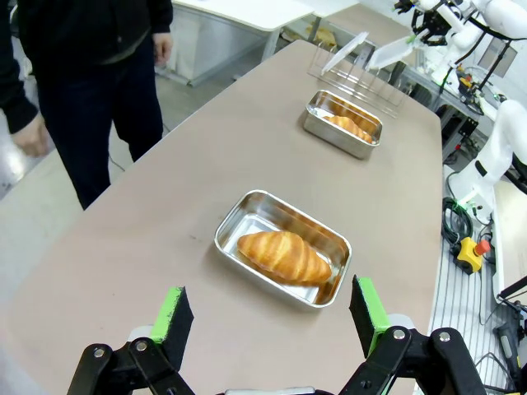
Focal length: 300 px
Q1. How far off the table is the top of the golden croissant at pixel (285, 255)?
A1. 4.5 cm

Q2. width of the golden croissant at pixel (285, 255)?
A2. 6.8 cm

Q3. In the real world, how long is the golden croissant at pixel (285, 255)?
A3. 14.3 cm

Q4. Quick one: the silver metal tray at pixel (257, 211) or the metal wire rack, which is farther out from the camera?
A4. the metal wire rack

